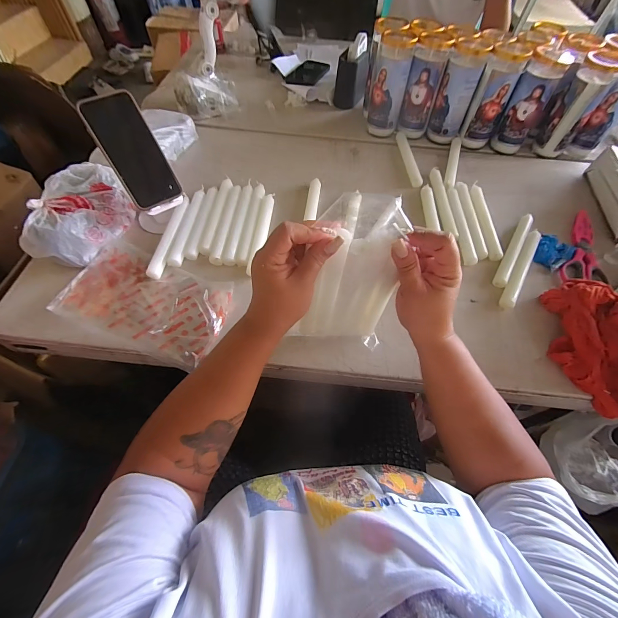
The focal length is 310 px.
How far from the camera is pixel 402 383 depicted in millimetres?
453

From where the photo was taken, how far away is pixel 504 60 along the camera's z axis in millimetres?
649

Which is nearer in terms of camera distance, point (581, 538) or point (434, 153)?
point (581, 538)

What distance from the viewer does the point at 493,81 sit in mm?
683

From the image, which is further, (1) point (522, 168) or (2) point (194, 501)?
(1) point (522, 168)

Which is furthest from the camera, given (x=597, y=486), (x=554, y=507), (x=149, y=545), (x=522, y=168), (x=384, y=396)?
(x=522, y=168)

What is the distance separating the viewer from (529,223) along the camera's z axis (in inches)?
23.97

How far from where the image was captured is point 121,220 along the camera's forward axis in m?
0.57

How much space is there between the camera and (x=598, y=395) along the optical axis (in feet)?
1.40

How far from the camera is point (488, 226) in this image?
0.59 meters

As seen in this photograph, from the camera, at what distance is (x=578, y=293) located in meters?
0.48

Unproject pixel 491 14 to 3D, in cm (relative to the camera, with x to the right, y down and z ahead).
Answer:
(53.1, -85.0, 93.1)

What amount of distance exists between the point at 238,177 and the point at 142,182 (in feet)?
0.66

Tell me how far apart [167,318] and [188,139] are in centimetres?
47.7

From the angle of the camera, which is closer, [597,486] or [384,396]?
[597,486]

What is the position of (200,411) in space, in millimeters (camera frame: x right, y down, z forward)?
(-108, 103, 310)

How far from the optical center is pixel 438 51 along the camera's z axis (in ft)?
2.22

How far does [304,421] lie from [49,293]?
51.4cm

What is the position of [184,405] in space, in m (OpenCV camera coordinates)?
(-0.125, 0.098, 0.312)

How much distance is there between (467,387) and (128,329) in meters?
0.47

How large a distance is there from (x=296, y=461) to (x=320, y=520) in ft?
1.38

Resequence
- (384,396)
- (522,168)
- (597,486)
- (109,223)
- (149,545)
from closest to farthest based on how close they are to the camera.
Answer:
(149,545), (597,486), (109,223), (384,396), (522,168)

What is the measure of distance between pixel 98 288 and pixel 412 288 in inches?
19.15
